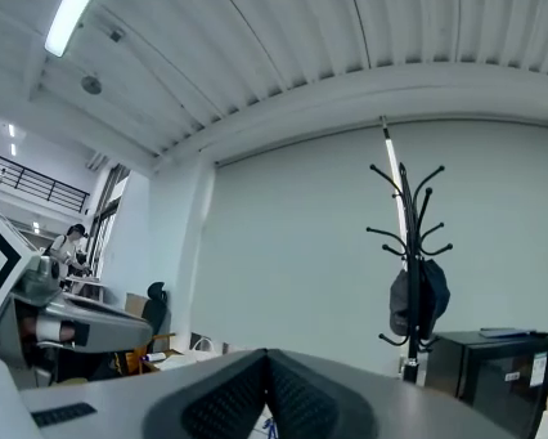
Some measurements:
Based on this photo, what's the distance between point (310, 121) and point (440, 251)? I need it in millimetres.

1536 mm

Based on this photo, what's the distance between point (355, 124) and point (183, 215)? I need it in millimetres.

1829 mm

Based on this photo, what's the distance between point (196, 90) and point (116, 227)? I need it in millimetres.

2634 mm

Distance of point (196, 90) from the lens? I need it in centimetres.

173.3 cm

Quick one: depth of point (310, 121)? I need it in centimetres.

170.8 cm

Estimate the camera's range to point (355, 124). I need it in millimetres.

1593 mm

